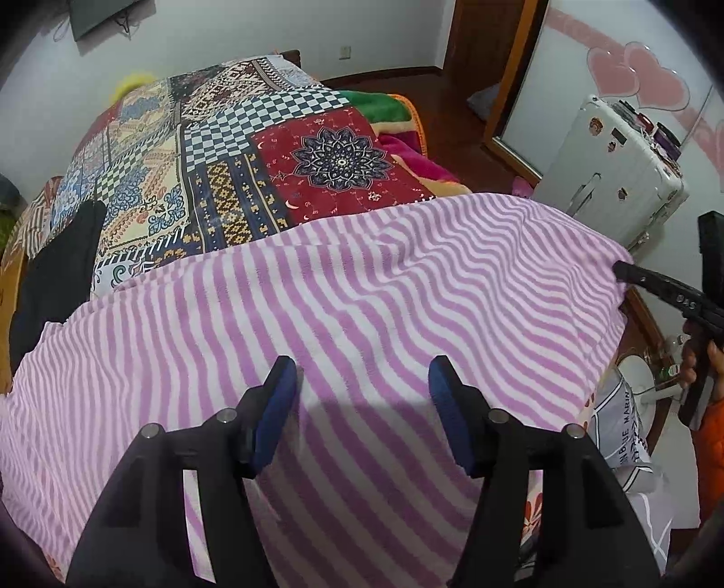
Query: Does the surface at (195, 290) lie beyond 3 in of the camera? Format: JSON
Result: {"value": true}
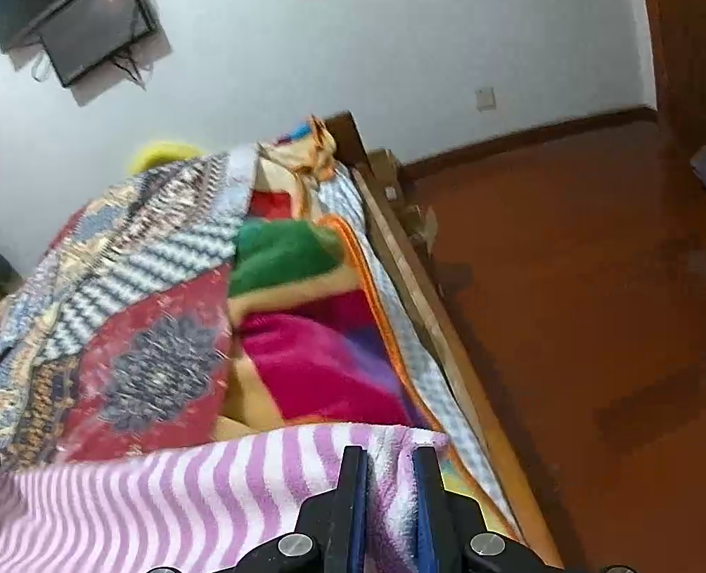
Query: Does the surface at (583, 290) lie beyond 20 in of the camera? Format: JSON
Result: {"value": true}
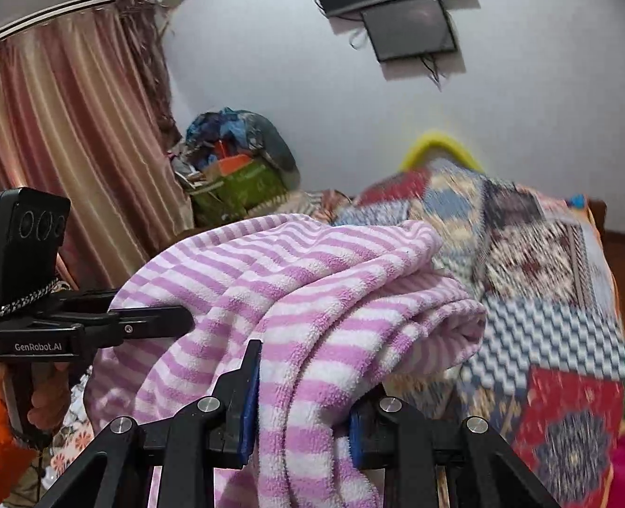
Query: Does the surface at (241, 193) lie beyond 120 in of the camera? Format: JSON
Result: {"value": false}
